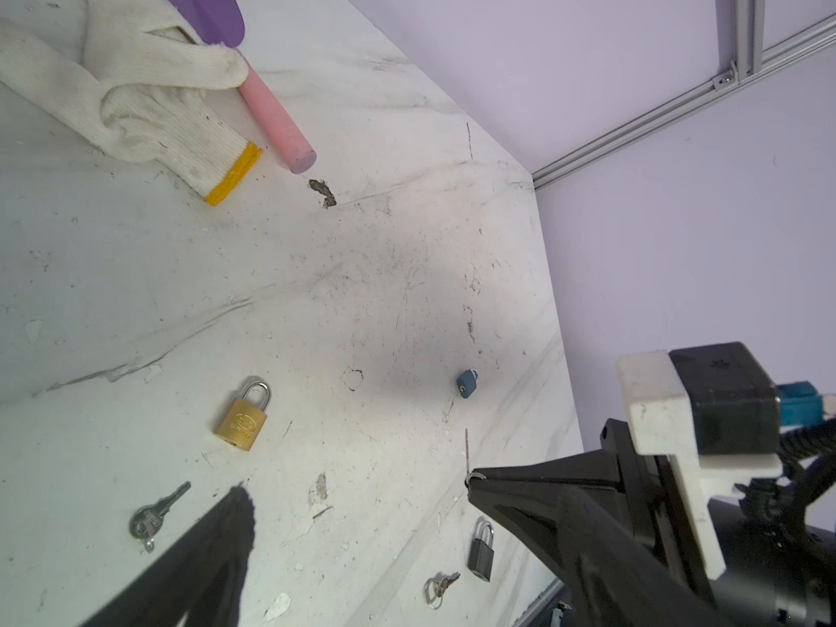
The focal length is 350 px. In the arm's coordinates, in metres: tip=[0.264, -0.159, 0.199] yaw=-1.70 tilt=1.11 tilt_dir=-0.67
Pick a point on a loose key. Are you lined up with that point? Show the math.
Loose key: pixel (152, 518)
Spot straight below the gripper: (181, 491)
Error right in the picture ≈ -0.012 m
Error up in the picture ≈ -0.012 m
Picture right, in the arm's axes = (cos(yaw), sin(yaw)) = (cos(-1.70), sin(-1.70)) = (-0.129, -0.992)
Picture up, in the arm's axes = (-sin(yaw), cos(yaw)) = (0.992, -0.129)
Move = error right × picture right + error up × picture up = -0.012 × (-0.129, -0.992) + (-0.012) × (0.992, -0.129) = (-0.010, 0.013) m
New position = tip + move = (0.264, -0.159) + (-0.010, 0.013) = (0.254, -0.146) m
Distance to move = √((-0.010)² + 0.013²) = 0.016 m
Lined up (within 0.02 m)? 0.016 < 0.02, so yes
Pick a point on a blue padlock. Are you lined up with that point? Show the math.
Blue padlock: pixel (466, 383)
Spot straight below the gripper: (181, 491)
Error right in the picture ≈ 0.283 m
Error up in the picture ≈ 0.102 m
Picture right, in the arm's axes = (cos(yaw), sin(yaw)) = (cos(-1.70), sin(-1.70)) = (-0.129, -0.992)
Picture up, in the arm's axes = (-sin(yaw), cos(yaw)) = (0.992, -0.129)
Move = error right × picture right + error up × picture up = 0.283 × (-0.129, -0.992) + 0.102 × (0.992, -0.129) = (0.065, -0.294) m
New position = tip + move = (0.264, -0.159) + (0.065, -0.294) = (0.329, -0.453) m
Distance to move = √(0.065² + (-0.294)²) = 0.301 m
Lined up (within 0.02 m)? 0.301 ≥ 0.02, so no
